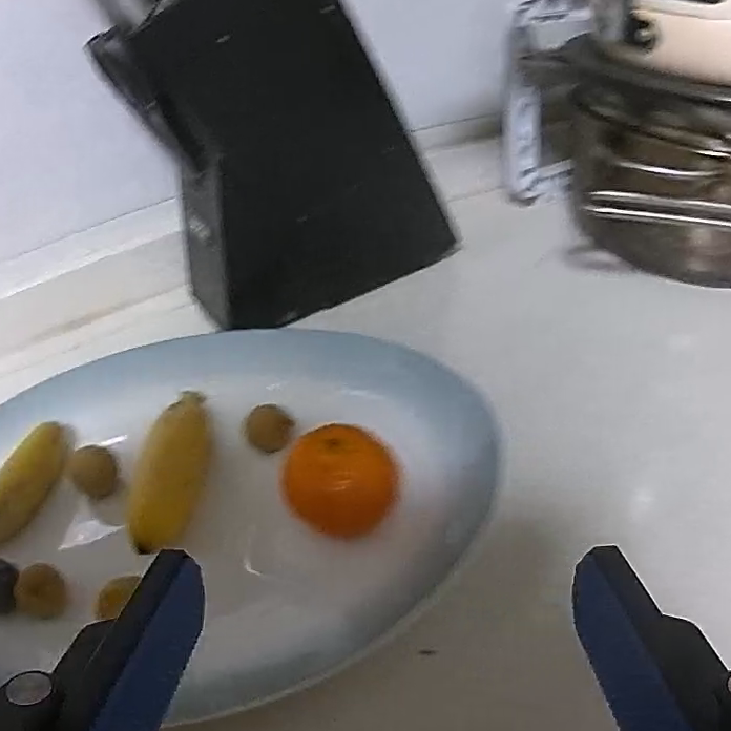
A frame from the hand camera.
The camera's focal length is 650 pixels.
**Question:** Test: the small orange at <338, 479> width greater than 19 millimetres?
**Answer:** Yes.

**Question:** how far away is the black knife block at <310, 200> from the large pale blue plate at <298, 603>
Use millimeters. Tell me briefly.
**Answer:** Around 226 millimetres.

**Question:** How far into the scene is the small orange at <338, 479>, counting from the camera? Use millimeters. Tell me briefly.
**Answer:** 251 millimetres.

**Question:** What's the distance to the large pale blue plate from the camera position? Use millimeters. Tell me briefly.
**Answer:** Depth: 244 millimetres.

